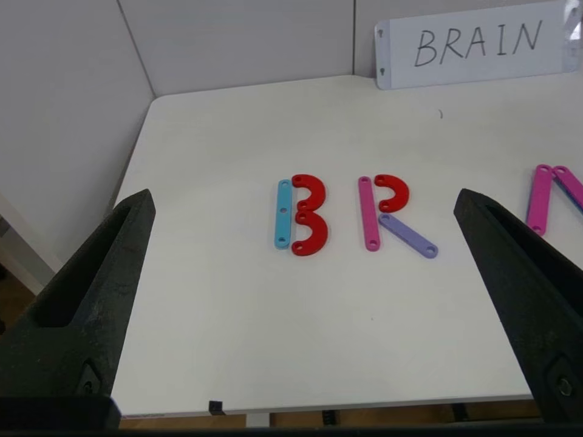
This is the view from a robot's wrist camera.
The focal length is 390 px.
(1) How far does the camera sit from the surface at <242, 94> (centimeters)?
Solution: Roughly 73.6 cm.
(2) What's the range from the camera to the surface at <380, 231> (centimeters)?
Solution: Roughly 49.9 cm.
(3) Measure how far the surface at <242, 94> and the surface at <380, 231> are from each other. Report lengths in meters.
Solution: Roughly 0.401 m.
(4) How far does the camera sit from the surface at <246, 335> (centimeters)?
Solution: Roughly 42.7 cm.
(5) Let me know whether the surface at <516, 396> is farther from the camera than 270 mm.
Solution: Yes.
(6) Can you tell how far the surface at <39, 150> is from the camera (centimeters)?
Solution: Roughly 48.6 cm.
